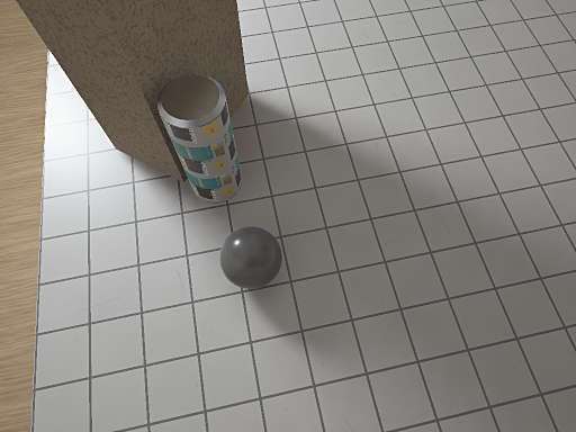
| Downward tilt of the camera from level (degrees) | 65° |
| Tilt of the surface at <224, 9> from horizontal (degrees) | 90° |
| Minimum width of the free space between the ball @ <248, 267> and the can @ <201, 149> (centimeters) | 4.8 cm |
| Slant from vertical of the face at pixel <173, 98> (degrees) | 90° |
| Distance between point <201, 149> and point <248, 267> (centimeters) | 10.5 cm |
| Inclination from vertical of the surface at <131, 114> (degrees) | 0° |
